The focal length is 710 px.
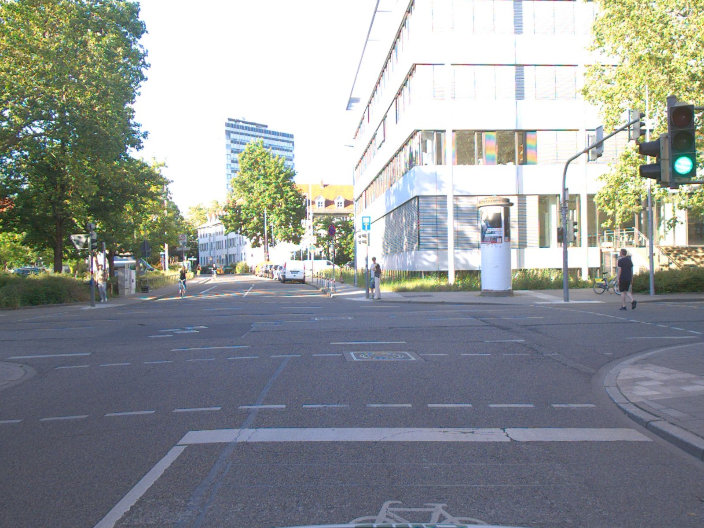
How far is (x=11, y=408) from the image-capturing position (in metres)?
8.55

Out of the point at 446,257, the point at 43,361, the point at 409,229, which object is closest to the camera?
the point at 43,361

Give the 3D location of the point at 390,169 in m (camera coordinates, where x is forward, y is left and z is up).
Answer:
(55.39, -3.00, 7.05)

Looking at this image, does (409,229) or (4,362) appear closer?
(4,362)

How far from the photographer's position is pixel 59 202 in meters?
37.0

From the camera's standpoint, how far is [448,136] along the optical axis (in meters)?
38.2

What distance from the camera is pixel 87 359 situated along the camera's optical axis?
1268 cm

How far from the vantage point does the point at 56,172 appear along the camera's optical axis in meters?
39.6

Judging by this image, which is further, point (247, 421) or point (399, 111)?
point (399, 111)

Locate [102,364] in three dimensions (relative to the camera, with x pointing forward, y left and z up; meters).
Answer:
(12.11, 4.20, -1.61)

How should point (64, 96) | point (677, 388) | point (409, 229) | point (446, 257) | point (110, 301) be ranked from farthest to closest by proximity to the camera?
point (409, 229) > point (446, 257) > point (110, 301) > point (64, 96) > point (677, 388)

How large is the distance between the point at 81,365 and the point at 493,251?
21.9 m

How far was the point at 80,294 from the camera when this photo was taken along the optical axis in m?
33.6

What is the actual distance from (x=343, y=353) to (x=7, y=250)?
67.8m

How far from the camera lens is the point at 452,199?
1506 inches

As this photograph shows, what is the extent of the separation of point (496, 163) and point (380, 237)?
21096 mm

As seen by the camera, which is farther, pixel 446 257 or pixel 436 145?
pixel 436 145

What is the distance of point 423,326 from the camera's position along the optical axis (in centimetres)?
1670

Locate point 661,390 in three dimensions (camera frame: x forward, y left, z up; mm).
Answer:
(8426, -3719, -1451)

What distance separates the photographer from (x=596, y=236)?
1696 inches

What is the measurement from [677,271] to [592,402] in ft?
84.3

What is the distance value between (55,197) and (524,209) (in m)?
26.3

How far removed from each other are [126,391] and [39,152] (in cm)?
2770
